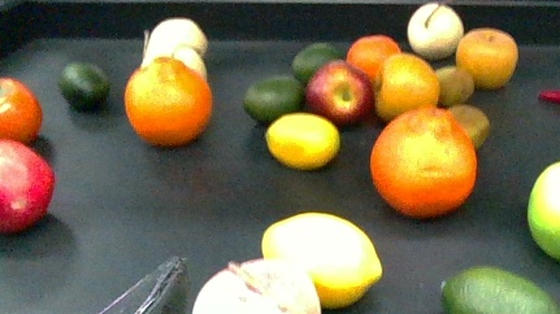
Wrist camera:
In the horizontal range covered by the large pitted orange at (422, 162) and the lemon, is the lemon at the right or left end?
left
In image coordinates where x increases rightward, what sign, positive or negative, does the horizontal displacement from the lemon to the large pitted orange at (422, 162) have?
positive
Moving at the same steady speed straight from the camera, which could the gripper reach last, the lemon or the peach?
the lemon
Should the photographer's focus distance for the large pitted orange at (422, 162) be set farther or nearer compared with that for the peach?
farther
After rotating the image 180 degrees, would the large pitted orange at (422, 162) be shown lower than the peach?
yes
